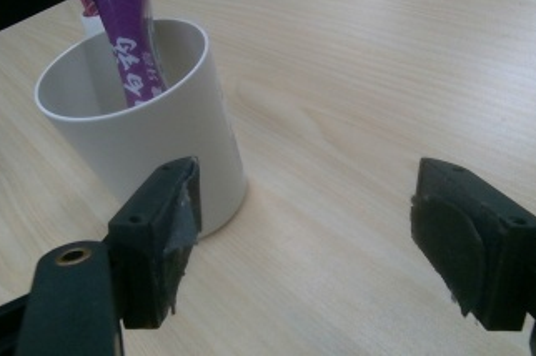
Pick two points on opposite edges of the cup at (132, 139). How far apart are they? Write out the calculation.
Physical size ≈ 6.5 cm
Endpoints: (79, 154), (227, 113)
Size in pixels = √((227 − 79)² + (154 − 113)²) = 154 px
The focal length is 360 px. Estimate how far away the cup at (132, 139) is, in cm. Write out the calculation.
Depth = focal length × physical size / size in pixels = 360 × 6.5 / 154 = 15.2 cm
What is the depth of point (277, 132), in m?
0.252
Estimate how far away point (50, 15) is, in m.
0.459
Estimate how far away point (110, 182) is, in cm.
16.5
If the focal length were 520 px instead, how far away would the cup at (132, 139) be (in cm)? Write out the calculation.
Depth = focal length × physical size / size in pixels = 520 × 6.5 / 154 = 21.9 cm
